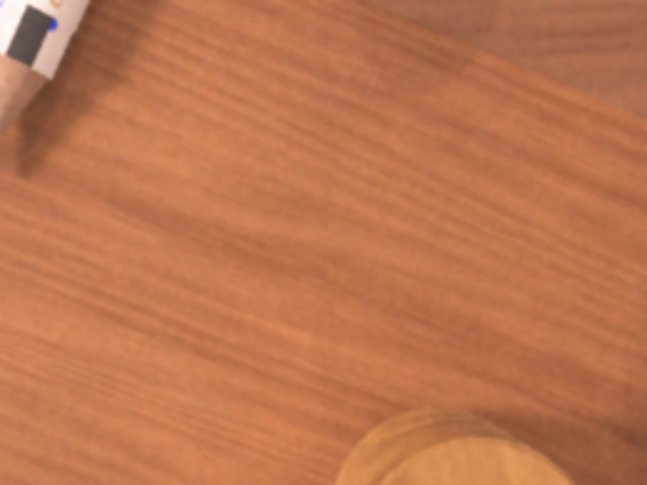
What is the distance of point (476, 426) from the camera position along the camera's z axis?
0.20 meters

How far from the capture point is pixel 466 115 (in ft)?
0.76

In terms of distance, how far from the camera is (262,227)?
0.743ft

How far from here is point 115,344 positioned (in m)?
0.22
